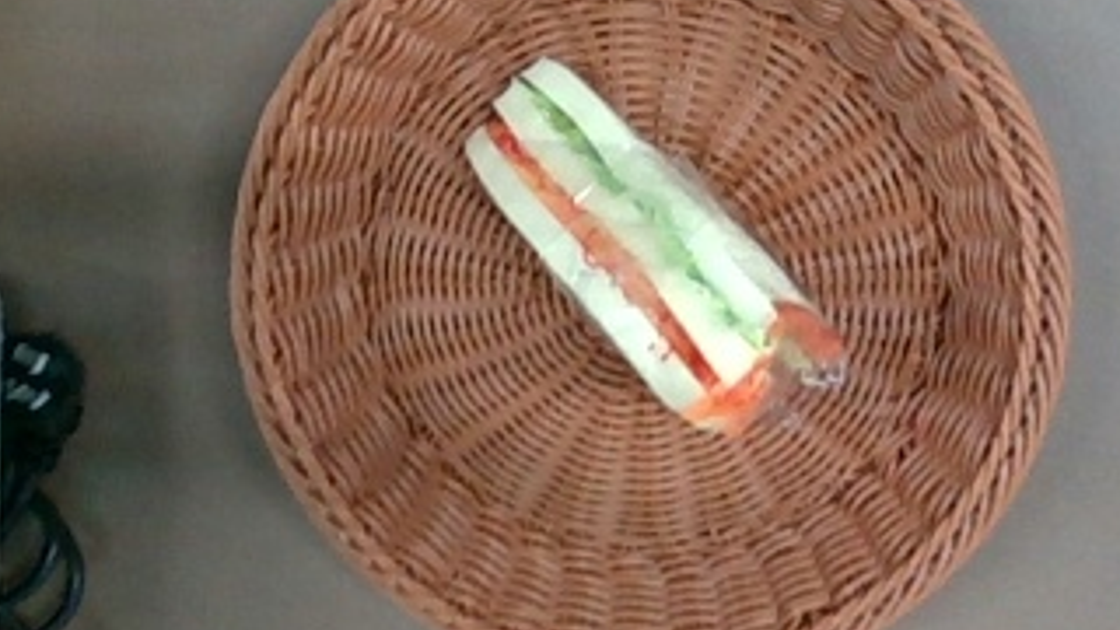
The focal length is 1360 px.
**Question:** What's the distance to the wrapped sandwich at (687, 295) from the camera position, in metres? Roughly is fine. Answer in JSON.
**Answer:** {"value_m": 0.41}

